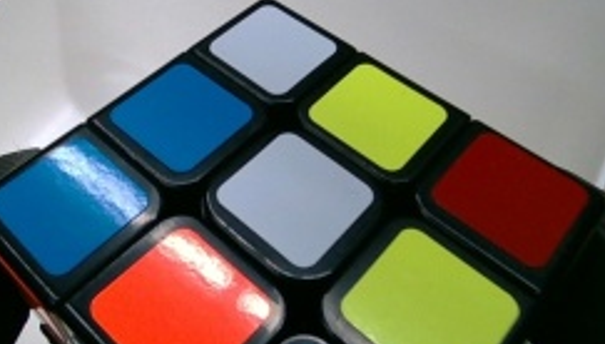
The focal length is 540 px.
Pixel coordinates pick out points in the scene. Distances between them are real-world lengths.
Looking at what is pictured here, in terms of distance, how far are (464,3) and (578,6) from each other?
0.117 feet

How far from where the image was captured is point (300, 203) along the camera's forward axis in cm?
7.3

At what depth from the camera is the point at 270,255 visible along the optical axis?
2.70 inches

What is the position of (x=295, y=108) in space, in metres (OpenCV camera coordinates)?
(-0.001, -0.010, 0.082)

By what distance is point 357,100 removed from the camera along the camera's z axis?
0.084 m

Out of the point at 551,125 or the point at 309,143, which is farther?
the point at 551,125

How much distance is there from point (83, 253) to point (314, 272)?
0.096ft

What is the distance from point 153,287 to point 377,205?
31mm

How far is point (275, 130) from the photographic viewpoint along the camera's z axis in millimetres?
80

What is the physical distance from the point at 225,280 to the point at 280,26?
0.045m

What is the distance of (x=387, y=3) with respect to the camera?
0.213 metres

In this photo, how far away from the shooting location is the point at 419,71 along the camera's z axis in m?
0.226

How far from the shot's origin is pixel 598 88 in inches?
6.61

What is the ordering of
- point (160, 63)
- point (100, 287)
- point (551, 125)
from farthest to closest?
1. point (160, 63)
2. point (551, 125)
3. point (100, 287)

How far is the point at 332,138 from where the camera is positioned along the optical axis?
80 mm

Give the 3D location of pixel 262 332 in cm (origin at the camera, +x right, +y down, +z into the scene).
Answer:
(-0.5, 1.9, 6.4)

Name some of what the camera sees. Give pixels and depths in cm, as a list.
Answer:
- white bin (461, 1): 19.6 cm
- scrambled cube (290, 238): 7.0 cm

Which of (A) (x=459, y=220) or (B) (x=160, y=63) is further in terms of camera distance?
(B) (x=160, y=63)
